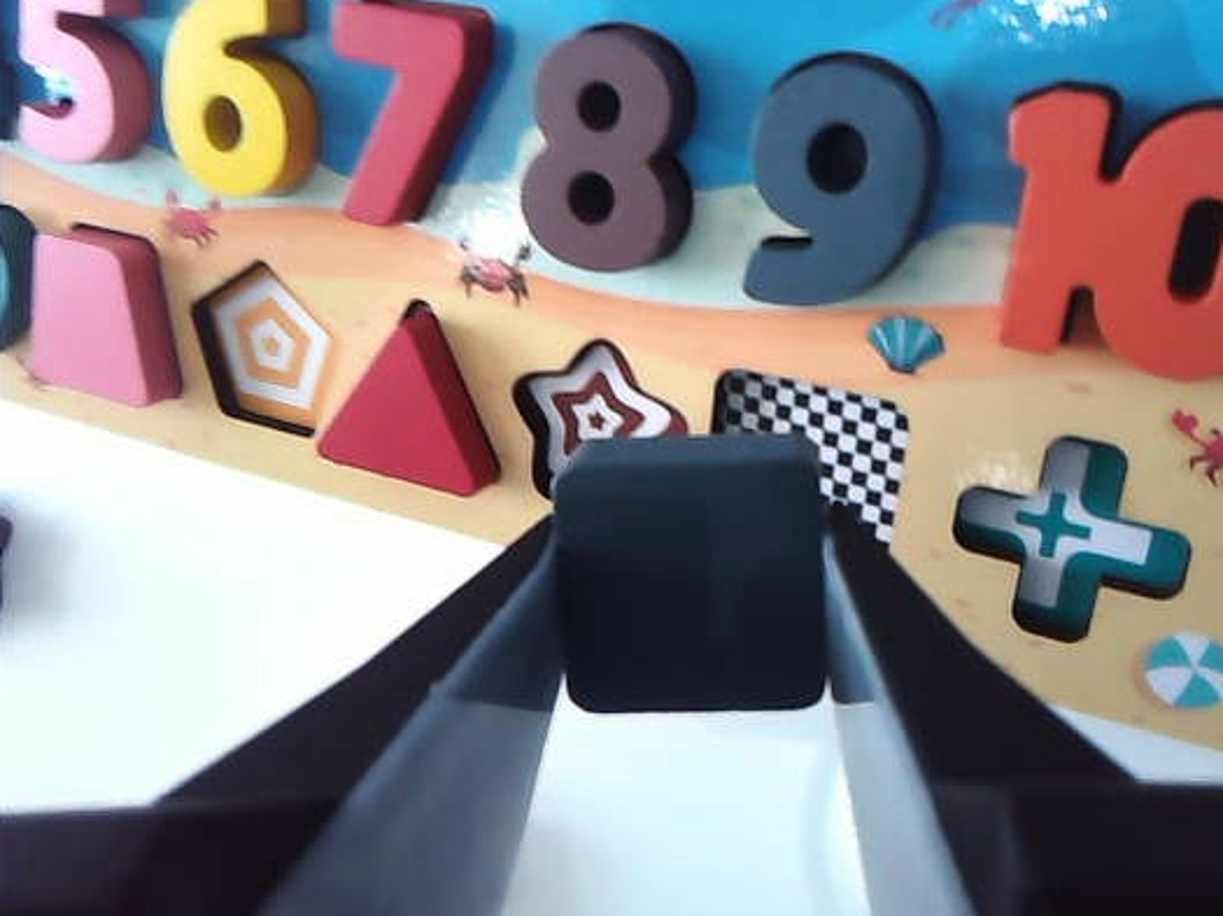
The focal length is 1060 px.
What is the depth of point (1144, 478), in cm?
16.2
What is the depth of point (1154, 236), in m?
0.145
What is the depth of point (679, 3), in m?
0.166
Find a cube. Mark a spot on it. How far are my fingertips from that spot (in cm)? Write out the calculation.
Where the fingertips would meet: at (693, 542), depth ≈ 13.7 cm
Cube: at (693, 574), depth ≈ 12.8 cm
Ahead = object depth − fingertip depth = 12.8 − 13.7 = -0.9 cm
Right of the fingertips ≈ 0.1 cm
Down from the fingertips ≈ 0.2 cm
Straight-line distance = √(ahead² + right² + down²) = √((-0.9)² + 0.1² + 0.2²) = 0.9 cm
